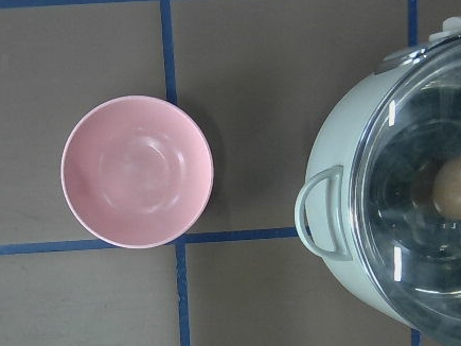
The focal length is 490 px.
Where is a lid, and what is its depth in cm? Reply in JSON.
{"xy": [440, 148], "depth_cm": 44.4}
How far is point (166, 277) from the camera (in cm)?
49.6
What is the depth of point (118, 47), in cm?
47.6
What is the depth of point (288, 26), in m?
0.480
